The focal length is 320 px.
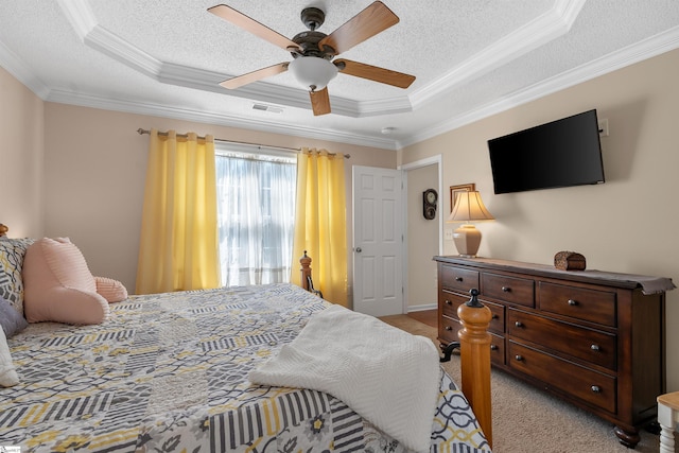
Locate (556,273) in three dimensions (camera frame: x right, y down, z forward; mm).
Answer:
(1477, 318, 2182)

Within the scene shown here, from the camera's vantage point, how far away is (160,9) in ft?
6.63

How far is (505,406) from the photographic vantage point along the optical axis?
2.23 m

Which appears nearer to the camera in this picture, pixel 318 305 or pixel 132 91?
pixel 318 305

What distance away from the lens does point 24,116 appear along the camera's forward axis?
263cm

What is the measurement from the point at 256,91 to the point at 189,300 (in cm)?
201

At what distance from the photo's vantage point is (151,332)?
1.59 metres

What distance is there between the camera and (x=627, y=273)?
2.22 meters

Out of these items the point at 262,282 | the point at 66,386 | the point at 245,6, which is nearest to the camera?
the point at 66,386

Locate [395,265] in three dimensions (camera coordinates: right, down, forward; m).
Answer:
(0.79, 0.55, 4.52)

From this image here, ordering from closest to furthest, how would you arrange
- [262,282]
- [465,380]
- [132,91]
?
[465,380] → [132,91] → [262,282]

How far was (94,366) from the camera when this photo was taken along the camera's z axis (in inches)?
47.3

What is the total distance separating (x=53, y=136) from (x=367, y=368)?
359cm

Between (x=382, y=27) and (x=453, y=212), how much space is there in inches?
83.3

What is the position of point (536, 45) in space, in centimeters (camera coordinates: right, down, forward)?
(136, -125, 221)

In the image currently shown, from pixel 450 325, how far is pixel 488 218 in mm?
1114

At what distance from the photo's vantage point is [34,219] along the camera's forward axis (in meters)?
2.78

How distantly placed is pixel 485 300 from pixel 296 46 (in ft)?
7.85

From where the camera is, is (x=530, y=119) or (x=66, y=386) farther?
(x=530, y=119)

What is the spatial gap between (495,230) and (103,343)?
321 cm

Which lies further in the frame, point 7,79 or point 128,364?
point 7,79

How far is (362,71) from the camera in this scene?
2016 mm

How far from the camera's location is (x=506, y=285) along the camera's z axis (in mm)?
2543
